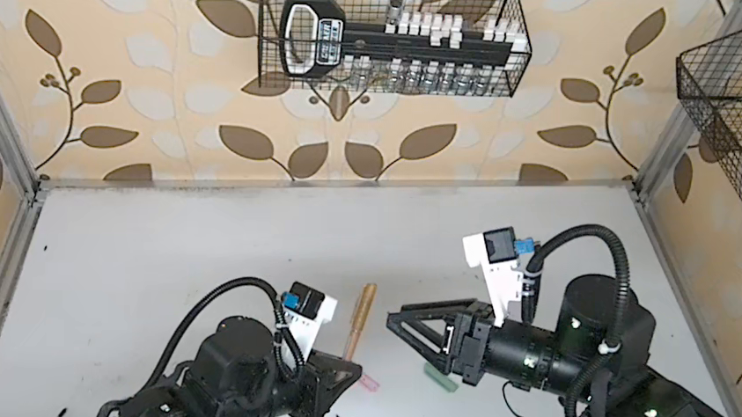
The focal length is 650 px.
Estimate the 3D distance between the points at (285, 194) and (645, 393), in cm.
76.9
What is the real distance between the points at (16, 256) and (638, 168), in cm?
116.7
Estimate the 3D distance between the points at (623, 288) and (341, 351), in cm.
33.8
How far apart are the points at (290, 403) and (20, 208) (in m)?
0.823
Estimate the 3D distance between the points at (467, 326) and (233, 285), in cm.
26.6
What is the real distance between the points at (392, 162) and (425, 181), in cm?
7.8
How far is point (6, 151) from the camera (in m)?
1.188
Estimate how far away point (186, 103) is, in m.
1.121
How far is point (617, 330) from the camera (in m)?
0.498
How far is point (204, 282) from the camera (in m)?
0.729
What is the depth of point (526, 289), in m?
0.615
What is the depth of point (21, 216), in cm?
124.7
